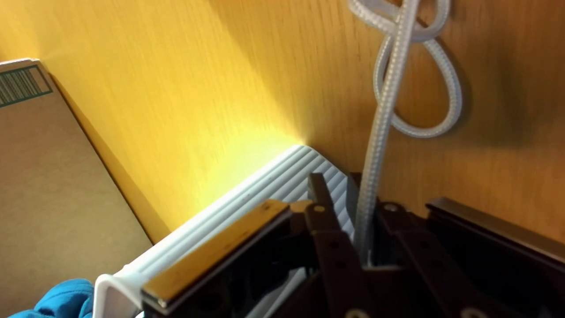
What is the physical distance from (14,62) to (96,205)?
203mm

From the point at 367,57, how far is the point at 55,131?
41.5cm

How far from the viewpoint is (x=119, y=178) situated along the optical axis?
0.460m

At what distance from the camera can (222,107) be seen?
286mm

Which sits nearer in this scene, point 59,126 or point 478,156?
point 478,156

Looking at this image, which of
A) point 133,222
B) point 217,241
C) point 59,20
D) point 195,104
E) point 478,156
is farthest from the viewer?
point 133,222

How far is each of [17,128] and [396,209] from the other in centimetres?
45.5

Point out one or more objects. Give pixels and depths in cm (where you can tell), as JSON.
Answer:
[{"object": "white basket", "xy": [273, 185], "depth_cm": 20.4}, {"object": "white rope", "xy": [383, 115]}, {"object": "tabletop", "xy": [154, 66], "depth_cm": 31.2}]

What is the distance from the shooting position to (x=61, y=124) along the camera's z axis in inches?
16.90

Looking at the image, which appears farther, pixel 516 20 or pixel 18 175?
pixel 18 175

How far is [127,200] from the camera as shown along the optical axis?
0.479 meters

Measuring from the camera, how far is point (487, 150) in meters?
0.186

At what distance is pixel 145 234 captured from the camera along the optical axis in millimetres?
503

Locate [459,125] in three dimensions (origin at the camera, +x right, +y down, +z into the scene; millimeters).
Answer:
(103, -20, 188)

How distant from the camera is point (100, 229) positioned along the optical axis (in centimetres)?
45.6

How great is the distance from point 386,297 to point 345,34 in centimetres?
16.3

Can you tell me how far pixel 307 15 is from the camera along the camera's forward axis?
8.18 inches

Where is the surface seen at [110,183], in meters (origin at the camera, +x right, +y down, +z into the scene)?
(-0.249, 0.033, 0.468)
